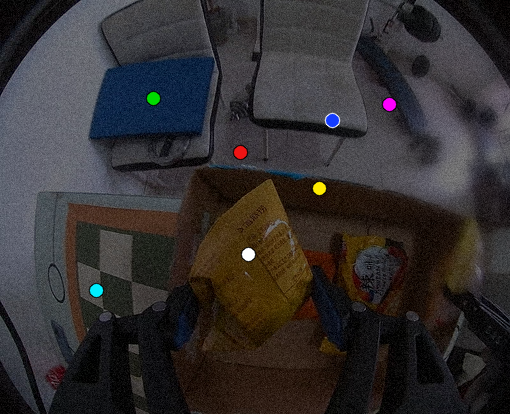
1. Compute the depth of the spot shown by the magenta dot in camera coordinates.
1.046 m.
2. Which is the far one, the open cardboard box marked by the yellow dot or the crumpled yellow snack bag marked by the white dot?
The open cardboard box.
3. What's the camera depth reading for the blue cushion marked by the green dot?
0.508 m.
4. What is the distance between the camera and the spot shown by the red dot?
1.022 m.
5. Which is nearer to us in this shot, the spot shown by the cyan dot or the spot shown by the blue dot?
The spot shown by the cyan dot.
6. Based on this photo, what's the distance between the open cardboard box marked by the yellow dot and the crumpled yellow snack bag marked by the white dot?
0.099 m.
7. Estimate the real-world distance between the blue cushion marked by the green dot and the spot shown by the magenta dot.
1.542 m.
